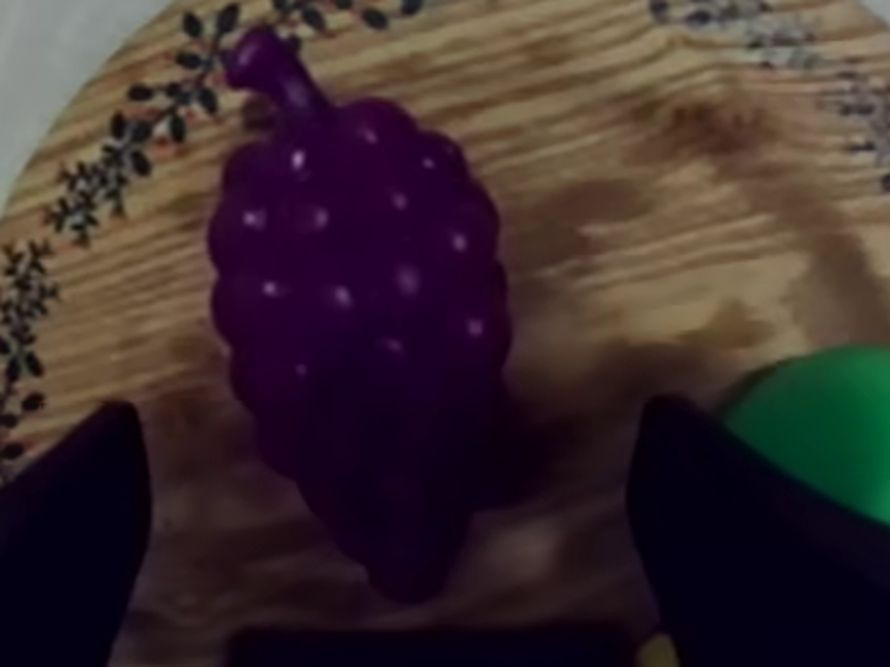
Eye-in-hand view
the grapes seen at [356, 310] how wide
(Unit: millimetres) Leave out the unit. 65
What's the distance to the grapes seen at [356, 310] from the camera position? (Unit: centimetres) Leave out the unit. 18.0
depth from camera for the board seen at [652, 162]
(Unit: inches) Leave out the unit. 8.7
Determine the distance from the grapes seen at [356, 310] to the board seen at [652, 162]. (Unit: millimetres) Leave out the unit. 93
